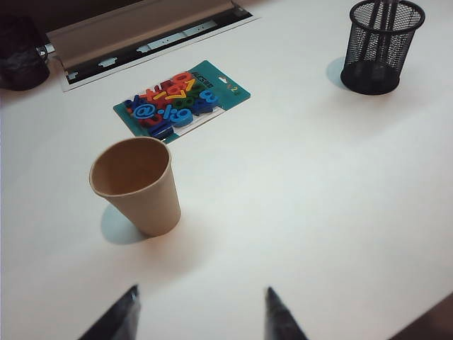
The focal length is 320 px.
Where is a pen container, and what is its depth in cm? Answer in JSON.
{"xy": [381, 44], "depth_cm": 40.4}
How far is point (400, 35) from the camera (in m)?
0.387
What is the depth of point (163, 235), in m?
0.354
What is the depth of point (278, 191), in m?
0.375
